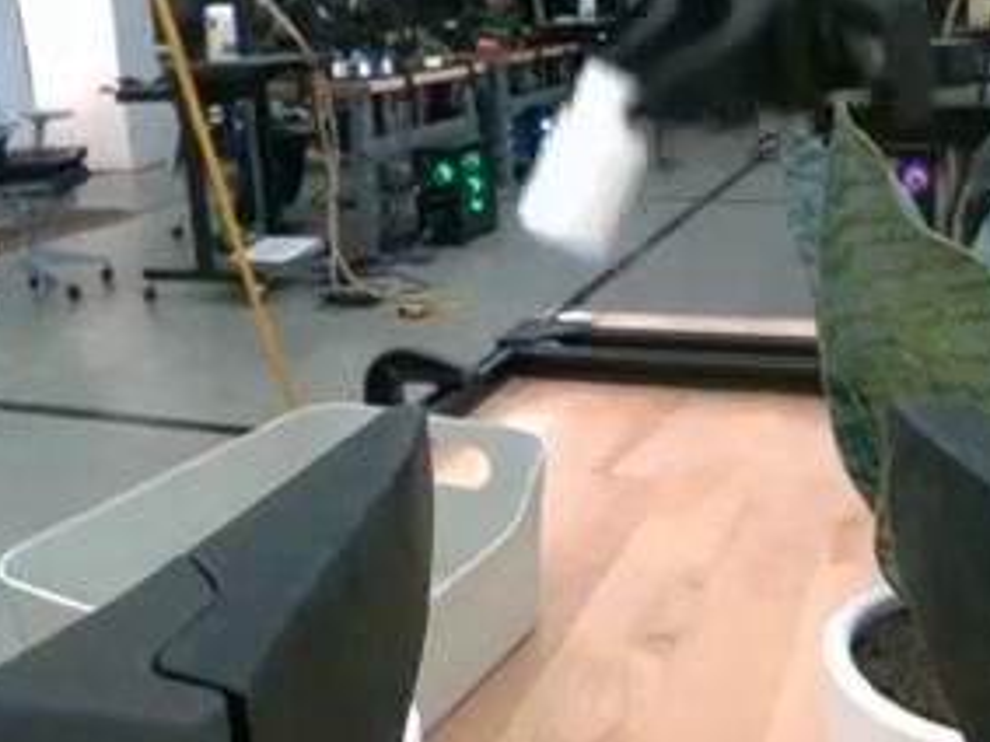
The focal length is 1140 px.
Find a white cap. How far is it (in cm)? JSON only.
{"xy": [585, 180], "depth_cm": 46.2}
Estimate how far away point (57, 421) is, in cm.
321.1
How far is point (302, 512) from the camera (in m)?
0.081
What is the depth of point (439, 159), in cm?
533.2
